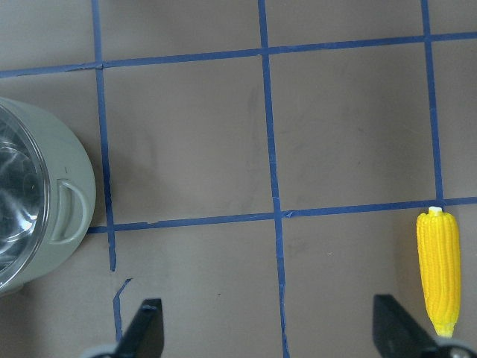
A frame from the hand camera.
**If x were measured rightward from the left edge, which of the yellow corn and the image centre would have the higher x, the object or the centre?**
the object

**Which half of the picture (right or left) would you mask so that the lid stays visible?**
right

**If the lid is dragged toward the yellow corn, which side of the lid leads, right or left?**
right

